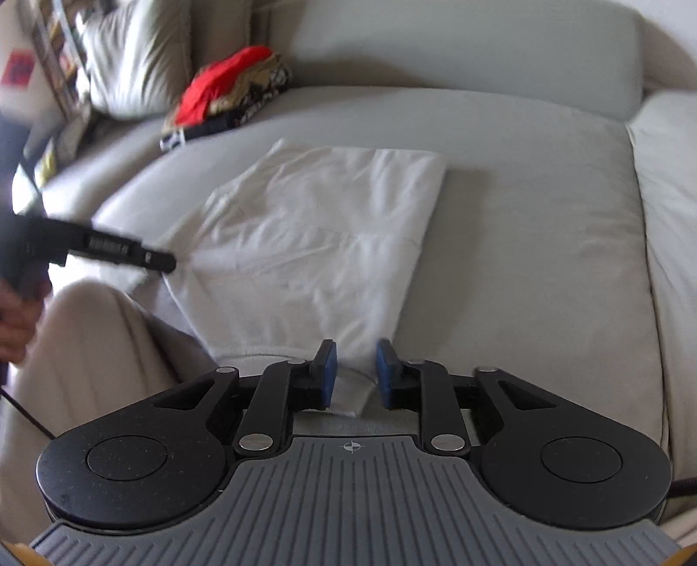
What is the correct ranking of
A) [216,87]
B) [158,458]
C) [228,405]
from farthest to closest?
1. [216,87]
2. [228,405]
3. [158,458]

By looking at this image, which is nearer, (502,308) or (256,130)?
(502,308)

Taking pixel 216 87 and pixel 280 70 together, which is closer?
pixel 216 87

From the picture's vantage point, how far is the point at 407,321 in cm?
21.1

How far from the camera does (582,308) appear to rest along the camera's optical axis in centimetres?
19.3

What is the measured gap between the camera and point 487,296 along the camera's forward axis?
217 millimetres

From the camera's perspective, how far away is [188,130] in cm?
57.6

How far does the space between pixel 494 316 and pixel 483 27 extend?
52.5 cm

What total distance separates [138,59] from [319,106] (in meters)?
0.756

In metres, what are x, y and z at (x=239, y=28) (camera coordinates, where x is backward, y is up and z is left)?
(-0.641, 0.681, 0.317)

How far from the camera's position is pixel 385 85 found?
1.867 feet

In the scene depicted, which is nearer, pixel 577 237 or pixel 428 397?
pixel 428 397

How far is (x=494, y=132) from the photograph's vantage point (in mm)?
390

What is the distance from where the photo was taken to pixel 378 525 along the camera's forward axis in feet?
0.127

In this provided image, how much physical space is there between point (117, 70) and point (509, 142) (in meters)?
1.298

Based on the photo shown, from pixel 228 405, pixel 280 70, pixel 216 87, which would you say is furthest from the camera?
pixel 280 70

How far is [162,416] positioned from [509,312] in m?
0.206

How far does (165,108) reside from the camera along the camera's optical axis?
0.769 m

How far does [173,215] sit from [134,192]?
0.206 m

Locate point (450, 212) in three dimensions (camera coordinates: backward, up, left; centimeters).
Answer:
(-28.8, 6.3, -8.6)

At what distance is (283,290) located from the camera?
0.685 ft

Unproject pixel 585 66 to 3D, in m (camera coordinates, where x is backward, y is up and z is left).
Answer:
(-0.344, 0.350, -0.371)

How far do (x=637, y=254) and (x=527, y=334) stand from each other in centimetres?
16.2
